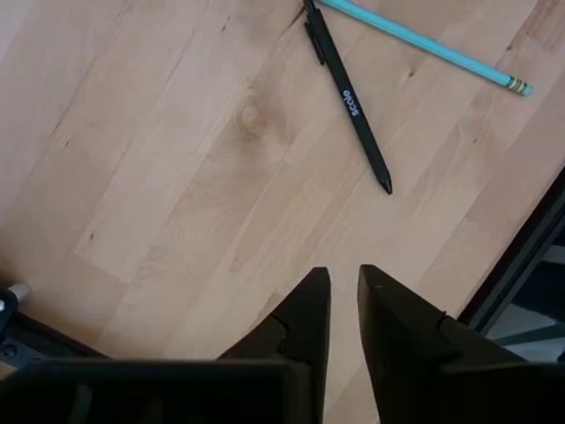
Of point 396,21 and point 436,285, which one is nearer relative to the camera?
point 396,21

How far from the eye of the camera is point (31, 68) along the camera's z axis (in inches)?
10.16

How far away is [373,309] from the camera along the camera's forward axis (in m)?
0.081

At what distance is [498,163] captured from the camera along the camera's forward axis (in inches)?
11.25

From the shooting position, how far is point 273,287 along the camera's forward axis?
0.961 feet

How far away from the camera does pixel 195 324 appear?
294 mm

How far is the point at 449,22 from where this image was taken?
0.267 m

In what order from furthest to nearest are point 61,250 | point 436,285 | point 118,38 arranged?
point 436,285, point 61,250, point 118,38

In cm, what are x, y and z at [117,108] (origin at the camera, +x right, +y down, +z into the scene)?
(-11.3, -7.0, 26.5)

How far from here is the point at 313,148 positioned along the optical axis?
0.908ft

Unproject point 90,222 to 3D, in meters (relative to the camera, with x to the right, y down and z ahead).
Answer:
(-0.137, 0.007, 0.277)

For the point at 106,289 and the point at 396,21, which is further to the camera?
the point at 106,289

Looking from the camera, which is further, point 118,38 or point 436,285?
point 436,285

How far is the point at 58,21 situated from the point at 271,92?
145mm

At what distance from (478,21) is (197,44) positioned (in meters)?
0.200

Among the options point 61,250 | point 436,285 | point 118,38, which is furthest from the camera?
point 436,285

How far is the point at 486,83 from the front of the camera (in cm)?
27.5

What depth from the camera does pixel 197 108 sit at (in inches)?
10.55

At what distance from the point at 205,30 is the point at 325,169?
12.5 cm

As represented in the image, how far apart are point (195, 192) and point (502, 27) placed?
0.827 ft

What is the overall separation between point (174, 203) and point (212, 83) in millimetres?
88

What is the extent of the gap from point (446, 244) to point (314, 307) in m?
0.251

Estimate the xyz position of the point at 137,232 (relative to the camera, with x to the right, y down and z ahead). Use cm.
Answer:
(-10.5, 1.5, 28.0)
